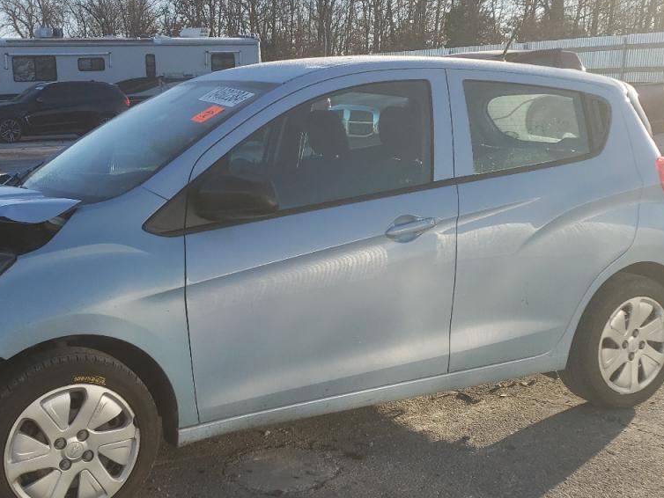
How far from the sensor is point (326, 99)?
3.54 meters

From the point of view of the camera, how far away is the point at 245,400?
3.24m

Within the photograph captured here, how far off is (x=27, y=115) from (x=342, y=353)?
68.9 feet

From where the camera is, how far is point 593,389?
4230 millimetres

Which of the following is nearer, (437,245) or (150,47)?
(437,245)

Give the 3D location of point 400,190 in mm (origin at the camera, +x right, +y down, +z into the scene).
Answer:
(280, -243, 3538)

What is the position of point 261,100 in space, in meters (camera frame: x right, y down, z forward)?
(-0.29, -0.60, 3.41)

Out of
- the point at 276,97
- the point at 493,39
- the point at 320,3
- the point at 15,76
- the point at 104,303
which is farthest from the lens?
the point at 320,3

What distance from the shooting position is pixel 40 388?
281cm

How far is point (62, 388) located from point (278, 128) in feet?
4.34

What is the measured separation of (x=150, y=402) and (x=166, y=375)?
0.12 m

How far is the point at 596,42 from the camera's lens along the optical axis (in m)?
26.3

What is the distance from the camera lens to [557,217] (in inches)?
154

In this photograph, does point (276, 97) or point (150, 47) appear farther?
point (150, 47)

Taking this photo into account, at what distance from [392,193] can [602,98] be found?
1363 millimetres

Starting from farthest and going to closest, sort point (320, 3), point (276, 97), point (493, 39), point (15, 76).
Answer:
1. point (320, 3)
2. point (493, 39)
3. point (15, 76)
4. point (276, 97)

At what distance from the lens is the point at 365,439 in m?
3.99

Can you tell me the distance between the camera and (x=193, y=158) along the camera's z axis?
3.22 m

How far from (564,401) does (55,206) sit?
2.87 metres

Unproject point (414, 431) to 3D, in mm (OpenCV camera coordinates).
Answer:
(396, 887, 4098)

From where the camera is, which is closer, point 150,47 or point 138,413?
point 138,413

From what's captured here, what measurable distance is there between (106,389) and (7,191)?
1134 millimetres

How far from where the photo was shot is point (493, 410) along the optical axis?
14.5ft
